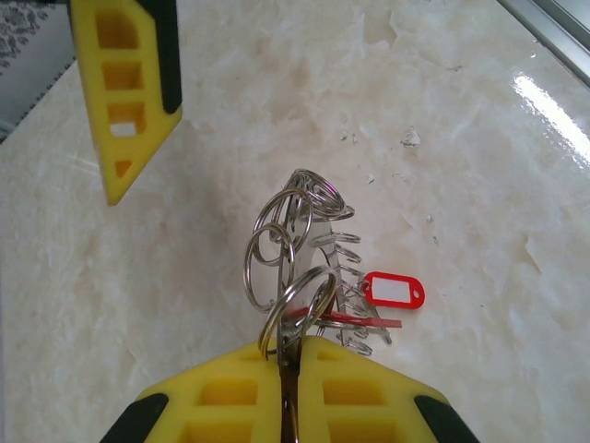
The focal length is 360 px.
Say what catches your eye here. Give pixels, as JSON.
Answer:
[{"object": "keyring", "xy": [295, 244]}]

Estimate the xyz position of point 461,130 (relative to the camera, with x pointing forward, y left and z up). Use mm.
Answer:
(257, -123, 67)

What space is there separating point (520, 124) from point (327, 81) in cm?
15.9

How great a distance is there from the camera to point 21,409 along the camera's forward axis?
0.46 meters

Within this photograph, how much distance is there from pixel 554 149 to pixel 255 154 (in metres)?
0.23

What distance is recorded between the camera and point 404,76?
28.8cm

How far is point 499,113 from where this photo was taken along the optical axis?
0.25 m

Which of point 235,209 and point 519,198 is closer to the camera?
point 519,198

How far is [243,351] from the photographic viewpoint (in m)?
0.08

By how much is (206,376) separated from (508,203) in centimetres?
23.0

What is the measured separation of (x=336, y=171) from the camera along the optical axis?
300 mm

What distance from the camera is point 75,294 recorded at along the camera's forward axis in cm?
45.0

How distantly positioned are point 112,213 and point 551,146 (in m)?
0.45

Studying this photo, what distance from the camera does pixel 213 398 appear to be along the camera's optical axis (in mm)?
73

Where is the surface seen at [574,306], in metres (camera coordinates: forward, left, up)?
(0.204, -0.163, -0.047)

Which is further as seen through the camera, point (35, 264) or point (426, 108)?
point (35, 264)

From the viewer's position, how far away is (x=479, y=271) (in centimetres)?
23.2

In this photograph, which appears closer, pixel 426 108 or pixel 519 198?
pixel 519 198
